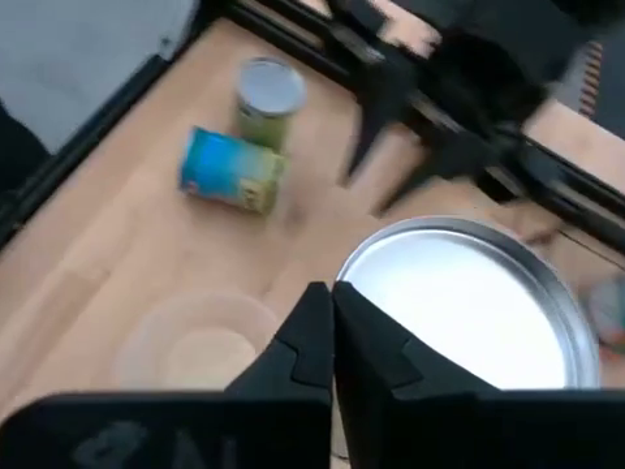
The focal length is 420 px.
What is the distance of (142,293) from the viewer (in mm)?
394

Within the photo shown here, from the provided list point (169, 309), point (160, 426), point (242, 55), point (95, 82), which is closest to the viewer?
point (160, 426)

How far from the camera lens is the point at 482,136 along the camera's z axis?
28.6 centimetres

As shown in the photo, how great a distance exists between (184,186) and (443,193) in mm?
312

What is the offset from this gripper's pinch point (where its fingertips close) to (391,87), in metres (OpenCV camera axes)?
(0.047, -0.111, 0.161)

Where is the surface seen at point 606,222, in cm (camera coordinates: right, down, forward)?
(37.2, -1.6, 55.6)

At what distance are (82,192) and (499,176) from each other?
1.256 ft

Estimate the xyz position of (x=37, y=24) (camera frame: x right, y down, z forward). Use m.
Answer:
(-0.894, -0.683, 1.297)

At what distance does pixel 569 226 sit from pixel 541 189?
1.029 ft

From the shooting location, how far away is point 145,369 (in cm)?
35.4

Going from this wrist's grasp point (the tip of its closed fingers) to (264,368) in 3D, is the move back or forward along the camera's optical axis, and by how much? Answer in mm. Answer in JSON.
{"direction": "back", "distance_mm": 47}

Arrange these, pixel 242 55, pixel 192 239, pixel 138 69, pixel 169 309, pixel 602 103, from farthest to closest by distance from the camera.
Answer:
pixel 602 103, pixel 242 55, pixel 138 69, pixel 192 239, pixel 169 309

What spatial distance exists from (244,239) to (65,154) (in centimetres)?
20.4

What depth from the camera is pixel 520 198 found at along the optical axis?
320 mm

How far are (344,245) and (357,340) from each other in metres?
0.398

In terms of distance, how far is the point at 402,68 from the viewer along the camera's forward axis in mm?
272

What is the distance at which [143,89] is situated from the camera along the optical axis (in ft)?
1.543

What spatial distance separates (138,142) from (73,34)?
46.73 inches

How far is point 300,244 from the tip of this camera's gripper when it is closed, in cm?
34.7

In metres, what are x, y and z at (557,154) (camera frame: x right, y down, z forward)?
(0.336, -0.110, 0.598)

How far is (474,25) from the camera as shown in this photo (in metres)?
0.264

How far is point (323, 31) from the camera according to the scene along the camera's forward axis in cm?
55.0

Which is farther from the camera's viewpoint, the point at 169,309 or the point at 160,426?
the point at 169,309

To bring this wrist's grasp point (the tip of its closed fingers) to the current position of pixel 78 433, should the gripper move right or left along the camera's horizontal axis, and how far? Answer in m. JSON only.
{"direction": "left", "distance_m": 0.022}

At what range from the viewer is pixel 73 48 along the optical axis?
4.267 feet

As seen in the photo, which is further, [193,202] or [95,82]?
[95,82]

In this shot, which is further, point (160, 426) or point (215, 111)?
point (215, 111)
